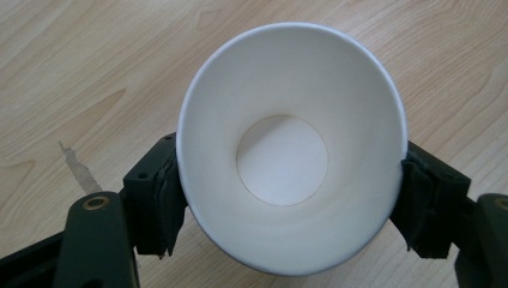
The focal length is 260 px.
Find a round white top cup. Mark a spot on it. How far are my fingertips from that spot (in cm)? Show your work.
Where the fingertips would meet: at (277, 148), depth ≈ 11.2 cm
Round white top cup: at (291, 136), depth ≈ 14.3 cm
Forward = object depth − fingertip depth = 14.3 − 11.2 = 3.1 cm
Right of the fingertips ≈ 1.1 cm
Down from the fingertips ≈ -0.6 cm
Straight-line distance = √(forward² + right² + down²) = √(3.1² + 1.1² + (-0.6)²) = 3.3 cm
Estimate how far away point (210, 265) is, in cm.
14.7
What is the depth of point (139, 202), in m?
0.07
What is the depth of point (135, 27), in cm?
17.9
